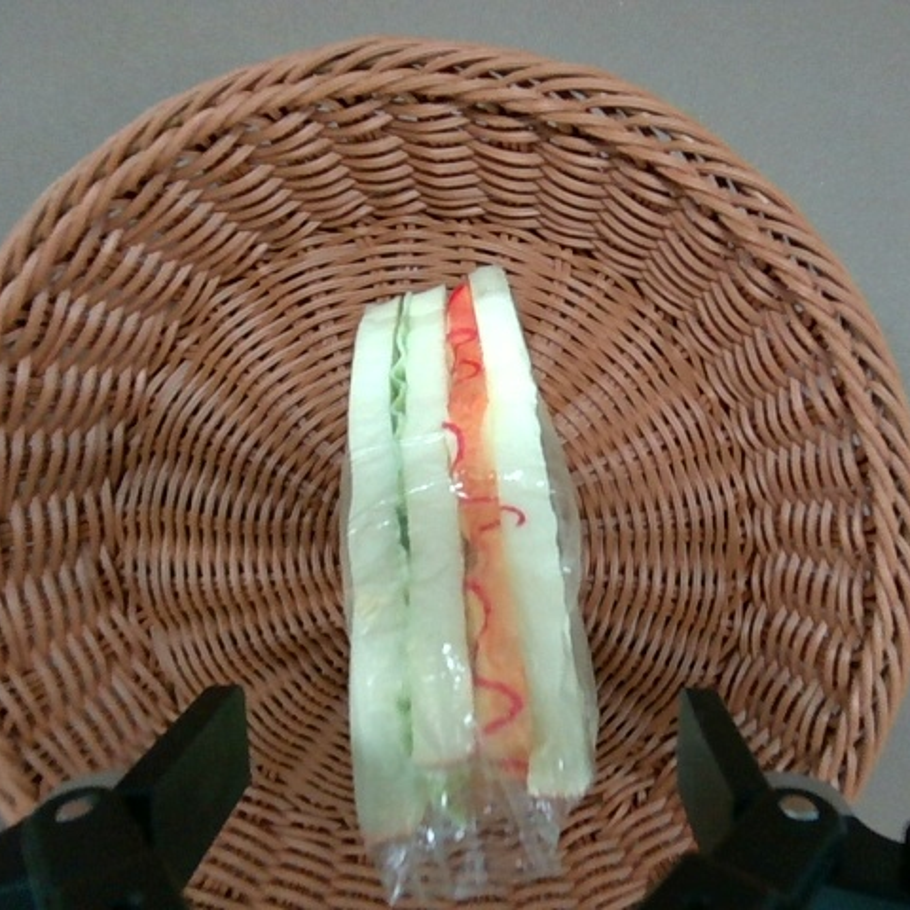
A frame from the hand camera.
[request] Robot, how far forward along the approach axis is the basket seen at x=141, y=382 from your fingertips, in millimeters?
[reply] ~93 mm
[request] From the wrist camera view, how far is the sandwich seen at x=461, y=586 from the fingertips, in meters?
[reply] ~0.027 m
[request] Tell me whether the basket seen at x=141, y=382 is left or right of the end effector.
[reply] left
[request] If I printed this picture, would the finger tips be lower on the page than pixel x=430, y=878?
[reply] no
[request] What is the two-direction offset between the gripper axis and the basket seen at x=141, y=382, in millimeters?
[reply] left 114 mm, up 66 mm
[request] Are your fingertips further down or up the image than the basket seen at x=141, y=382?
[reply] down
